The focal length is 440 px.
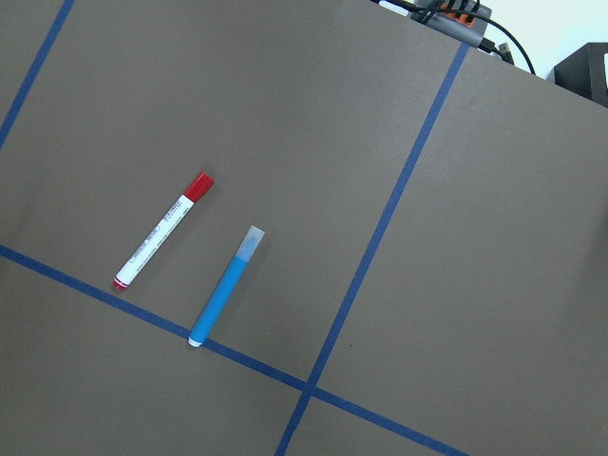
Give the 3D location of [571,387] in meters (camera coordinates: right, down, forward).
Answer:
(0.278, 0.168, 0.455)

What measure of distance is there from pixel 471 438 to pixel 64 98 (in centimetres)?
54.9

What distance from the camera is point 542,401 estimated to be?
45.3 centimetres

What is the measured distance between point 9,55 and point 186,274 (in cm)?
29.6

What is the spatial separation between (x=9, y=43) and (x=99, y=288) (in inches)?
10.82

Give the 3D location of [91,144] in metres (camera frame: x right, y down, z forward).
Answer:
(-0.220, -0.085, 0.454)

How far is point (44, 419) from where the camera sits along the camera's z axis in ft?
1.43

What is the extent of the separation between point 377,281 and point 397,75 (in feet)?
0.72

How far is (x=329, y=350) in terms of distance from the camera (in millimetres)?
450

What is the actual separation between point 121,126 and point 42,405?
0.29m

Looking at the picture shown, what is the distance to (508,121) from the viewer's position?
1.539 feet

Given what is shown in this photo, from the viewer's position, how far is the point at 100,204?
45.1 cm

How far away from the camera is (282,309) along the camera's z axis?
45.1 centimetres

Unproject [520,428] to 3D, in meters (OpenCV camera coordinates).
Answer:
(0.223, 0.209, 0.451)

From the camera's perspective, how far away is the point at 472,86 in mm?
470

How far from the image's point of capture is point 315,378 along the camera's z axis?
1.469 ft

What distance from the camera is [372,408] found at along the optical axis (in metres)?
0.45

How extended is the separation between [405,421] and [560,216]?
0.27 meters
